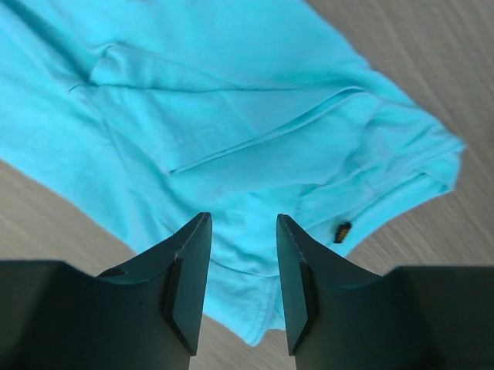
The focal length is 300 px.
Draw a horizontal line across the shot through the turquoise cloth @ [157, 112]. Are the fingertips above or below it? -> In the shot, the fingertips are below the turquoise cloth @ [157, 112].
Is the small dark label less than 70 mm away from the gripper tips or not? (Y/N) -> N
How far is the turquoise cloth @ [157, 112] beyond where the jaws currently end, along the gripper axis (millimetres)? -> For the fingertips to be even with the turquoise cloth, the arm must advance 83 mm.
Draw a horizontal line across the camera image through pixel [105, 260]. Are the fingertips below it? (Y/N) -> N.
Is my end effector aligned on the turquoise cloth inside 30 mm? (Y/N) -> N
